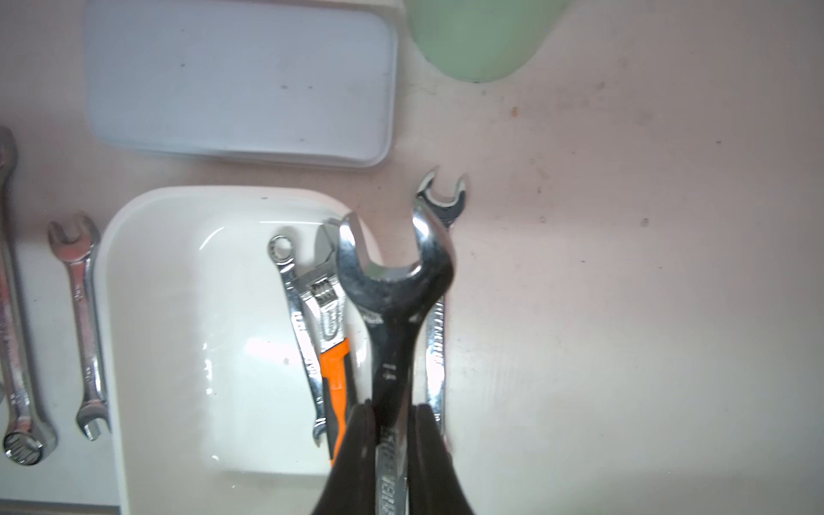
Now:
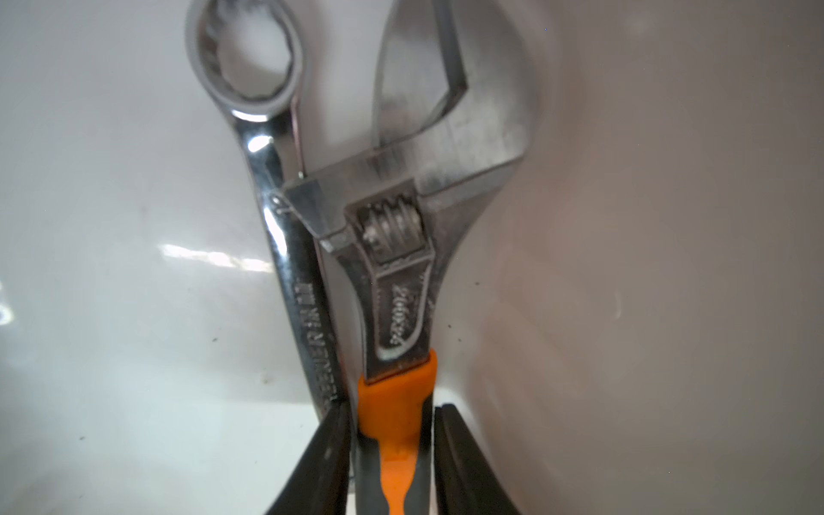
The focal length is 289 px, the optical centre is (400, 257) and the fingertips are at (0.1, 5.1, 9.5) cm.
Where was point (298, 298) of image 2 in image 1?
[295, 317]
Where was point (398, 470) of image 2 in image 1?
[339, 394]
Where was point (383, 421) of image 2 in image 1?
[329, 369]
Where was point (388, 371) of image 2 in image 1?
[329, 347]
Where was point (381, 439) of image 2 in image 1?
[329, 378]
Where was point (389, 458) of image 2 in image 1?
[334, 387]
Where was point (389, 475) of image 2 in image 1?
[335, 397]
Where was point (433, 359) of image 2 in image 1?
[346, 341]
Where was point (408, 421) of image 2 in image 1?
[339, 368]
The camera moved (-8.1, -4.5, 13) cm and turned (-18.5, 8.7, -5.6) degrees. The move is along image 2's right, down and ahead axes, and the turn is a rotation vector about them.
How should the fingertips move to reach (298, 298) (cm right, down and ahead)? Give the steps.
In image 1: (295, 317)
Lens distortion: small, but non-square pixels can throw off triangulation
Depth by eye ≈ 7.7 cm
Right of the camera = (x - centre x) * depth / focal length = (298 - 400) * 7.7 / 289 = -2.7 cm
Down from the camera = (y - centre y) * depth / focal length = (298 - 257) * 7.7 / 289 = 1.1 cm
Offset = (right, down, depth) - fingertips = (-2.7, 1.1, 7.7) - (0.1, 5.1, 9.5) = (-2.8, -4.0, -1.8) cm
Between the fingers? no
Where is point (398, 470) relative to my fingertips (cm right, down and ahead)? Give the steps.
In image 1: (339, 394)
Lens distortion: small
Corrected for the turn = (339, 394) rotated by (18.5, -8.7, 5.6) degrees = (291, 287)
Disparity in y = 287 - 470 = -183 px
Pixels from centre = 287 - 257 = 30 px
Depth = (focal length * move down - pixels from centre * move ahead) / disparity = (289 * (-4.5) - 30 * 13) / (-183) = (-1300.5 - 390) / (-183) = -1690.5 / (-183) = 9.2 cm
Right of the camera ≈ -0.1 cm
Down from the camera ≈ 6.4 cm
Offset = (right, down, depth) - fingertips = (-0.1, 6.4, 9.2) - (0.1, 5.1, 9.5) = (-0.2, 1.3, -0.3) cm
Between the fingers? maybe
